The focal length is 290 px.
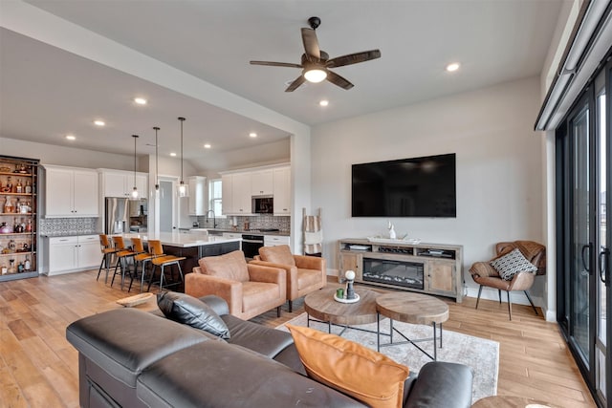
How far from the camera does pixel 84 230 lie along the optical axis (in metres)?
7.06

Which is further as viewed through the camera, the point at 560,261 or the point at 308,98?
the point at 308,98

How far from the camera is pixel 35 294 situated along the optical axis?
4.70 metres

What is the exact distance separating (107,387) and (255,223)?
598cm

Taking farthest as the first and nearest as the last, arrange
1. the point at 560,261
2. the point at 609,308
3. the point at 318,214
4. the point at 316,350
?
the point at 318,214 → the point at 560,261 → the point at 609,308 → the point at 316,350

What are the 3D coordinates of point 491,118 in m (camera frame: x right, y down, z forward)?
(2.75, -1.28, 4.29)

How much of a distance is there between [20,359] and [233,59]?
3.70 meters

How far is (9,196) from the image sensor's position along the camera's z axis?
20.0 feet

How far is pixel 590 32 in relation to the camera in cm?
161

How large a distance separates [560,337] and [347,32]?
3.87m

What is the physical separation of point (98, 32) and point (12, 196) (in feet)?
17.8

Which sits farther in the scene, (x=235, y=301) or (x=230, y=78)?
(x=230, y=78)

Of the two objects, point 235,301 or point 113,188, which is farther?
point 113,188

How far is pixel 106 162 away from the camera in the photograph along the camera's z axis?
24.8 ft

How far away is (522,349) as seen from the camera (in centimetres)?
277

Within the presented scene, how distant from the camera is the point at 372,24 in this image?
2875mm

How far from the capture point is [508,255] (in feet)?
12.5

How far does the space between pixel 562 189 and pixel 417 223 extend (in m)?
1.98

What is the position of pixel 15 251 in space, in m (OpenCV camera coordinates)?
(-6.02, 0.99, 6.00)

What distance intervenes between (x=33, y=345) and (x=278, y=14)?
13.3 ft

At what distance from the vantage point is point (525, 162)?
4.04m

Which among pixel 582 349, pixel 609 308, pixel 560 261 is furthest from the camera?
pixel 560 261

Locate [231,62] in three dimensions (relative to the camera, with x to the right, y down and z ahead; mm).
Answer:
(-910, -1738, 3553)
